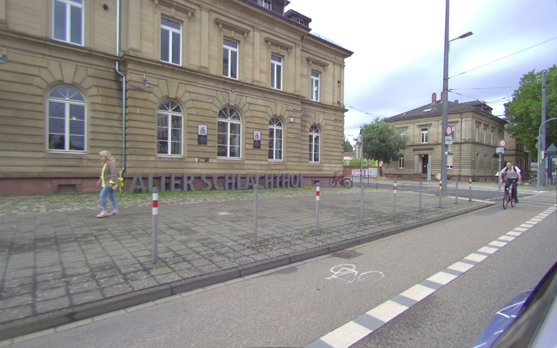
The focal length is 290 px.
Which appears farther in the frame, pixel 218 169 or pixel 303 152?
pixel 303 152

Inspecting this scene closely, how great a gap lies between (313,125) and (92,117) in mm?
13814

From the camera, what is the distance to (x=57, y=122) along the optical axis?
1444cm

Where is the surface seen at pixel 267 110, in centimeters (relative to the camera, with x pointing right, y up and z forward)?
(-44, 351, 1754)

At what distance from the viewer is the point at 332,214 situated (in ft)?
29.1

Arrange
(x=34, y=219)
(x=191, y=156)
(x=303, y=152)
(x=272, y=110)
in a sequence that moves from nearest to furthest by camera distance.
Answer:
(x=34, y=219) → (x=191, y=156) → (x=272, y=110) → (x=303, y=152)

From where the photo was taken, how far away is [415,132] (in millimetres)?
45587

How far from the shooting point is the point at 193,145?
14.7 metres

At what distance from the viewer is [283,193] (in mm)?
14662

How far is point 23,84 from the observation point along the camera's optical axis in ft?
36.0

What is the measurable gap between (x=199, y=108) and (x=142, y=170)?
4123mm

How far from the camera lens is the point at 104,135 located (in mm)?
12624

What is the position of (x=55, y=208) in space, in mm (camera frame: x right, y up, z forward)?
(-6493, -1072, 8533)

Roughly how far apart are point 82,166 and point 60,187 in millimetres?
1101

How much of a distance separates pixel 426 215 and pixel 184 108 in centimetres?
1158

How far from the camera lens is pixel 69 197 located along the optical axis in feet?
35.6

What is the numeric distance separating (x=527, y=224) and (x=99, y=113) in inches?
621

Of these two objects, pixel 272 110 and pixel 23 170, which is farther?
pixel 272 110

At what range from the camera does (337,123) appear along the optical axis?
22.3 m

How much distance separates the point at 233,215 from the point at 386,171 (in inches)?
1805

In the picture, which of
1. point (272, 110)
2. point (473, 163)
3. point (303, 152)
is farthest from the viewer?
point (473, 163)

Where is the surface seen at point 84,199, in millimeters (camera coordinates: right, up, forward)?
(-6898, -1023, 10438)

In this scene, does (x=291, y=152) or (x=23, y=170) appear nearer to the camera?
(x=23, y=170)
